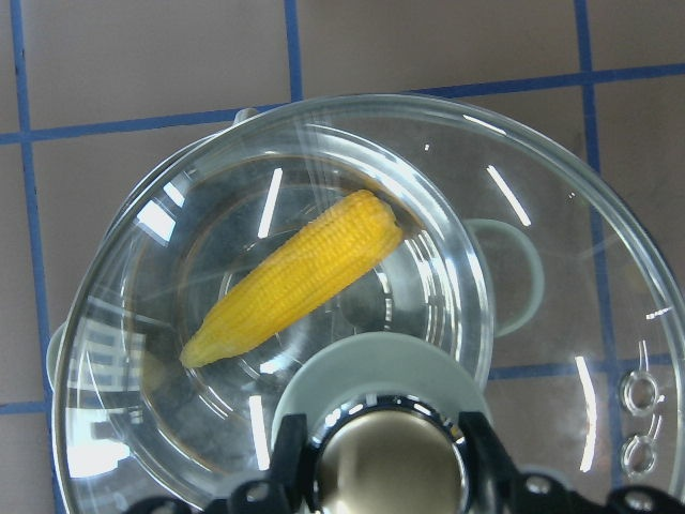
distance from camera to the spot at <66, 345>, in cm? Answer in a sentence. Looking through the camera, the spot at <66, 345> is about 19.4 cm away.
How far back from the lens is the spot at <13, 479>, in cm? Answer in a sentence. Seen from the camera, the spot at <13, 479> lies at a depth of 43.9 cm.
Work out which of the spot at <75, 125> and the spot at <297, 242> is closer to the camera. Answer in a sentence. Comparing the spot at <75, 125> with the spot at <297, 242>, the nearer to the camera is the spot at <297, 242>.
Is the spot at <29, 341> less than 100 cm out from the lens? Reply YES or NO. YES
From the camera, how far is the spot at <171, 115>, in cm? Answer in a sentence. Relative to the camera, the spot at <171, 115> sits at a depth of 42.8 cm.
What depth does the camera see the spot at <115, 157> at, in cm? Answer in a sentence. The range from the camera to the spot at <115, 157> is 43.1 cm.
